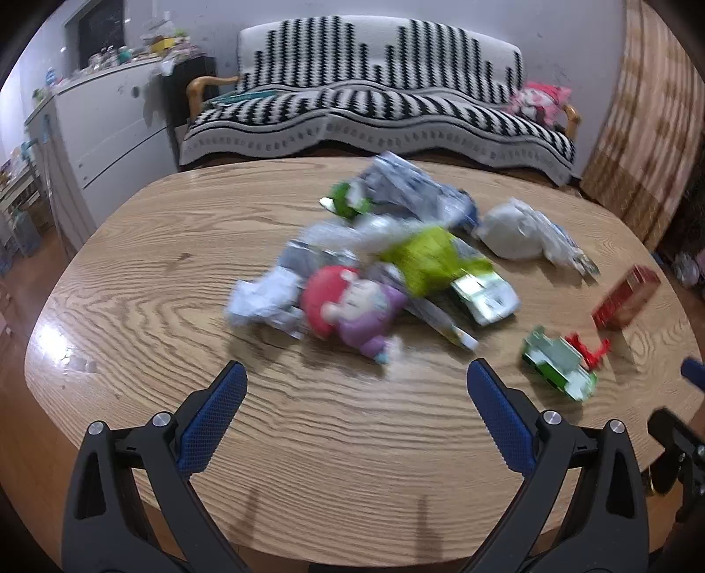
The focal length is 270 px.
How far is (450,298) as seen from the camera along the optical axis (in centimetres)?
23.7

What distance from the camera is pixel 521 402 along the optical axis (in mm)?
72

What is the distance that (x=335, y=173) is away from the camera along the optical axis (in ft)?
1.350

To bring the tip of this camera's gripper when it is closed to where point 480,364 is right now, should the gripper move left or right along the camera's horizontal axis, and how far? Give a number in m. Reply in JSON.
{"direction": "right", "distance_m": 0.052}

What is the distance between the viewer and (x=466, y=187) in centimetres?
39.5

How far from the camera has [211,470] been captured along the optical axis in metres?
0.133

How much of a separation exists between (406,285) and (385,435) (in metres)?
0.111

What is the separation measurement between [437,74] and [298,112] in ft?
2.699

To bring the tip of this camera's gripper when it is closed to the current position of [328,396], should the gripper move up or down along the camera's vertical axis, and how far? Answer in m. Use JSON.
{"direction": "down", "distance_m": 0.041}

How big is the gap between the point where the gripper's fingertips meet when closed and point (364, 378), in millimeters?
65

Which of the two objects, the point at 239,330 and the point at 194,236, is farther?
the point at 194,236

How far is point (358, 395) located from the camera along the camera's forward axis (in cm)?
17.8

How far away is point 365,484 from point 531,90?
1.514m

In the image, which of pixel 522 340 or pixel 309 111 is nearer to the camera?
pixel 522 340

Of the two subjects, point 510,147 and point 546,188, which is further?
point 510,147

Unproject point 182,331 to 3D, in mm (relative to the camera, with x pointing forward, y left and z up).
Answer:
(207, 153, -40)

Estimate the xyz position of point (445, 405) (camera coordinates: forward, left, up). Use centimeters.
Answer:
(17.2, -6.5, -8.4)

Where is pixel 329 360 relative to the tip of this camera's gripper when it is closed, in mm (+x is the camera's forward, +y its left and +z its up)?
(66, 17, -20)

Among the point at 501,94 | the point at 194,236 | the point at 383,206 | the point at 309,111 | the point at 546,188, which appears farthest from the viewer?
the point at 501,94

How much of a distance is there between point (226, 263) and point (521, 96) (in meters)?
1.435

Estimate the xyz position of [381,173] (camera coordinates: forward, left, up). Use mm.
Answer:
(241, -27, 107)

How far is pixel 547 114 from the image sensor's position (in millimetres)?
777

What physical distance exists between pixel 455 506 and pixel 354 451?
78 mm

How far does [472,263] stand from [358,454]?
0.161 m

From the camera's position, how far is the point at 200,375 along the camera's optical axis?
0.180m

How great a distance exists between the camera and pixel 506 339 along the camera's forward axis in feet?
0.682

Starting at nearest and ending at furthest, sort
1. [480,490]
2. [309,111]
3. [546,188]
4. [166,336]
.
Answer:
[480,490], [166,336], [546,188], [309,111]
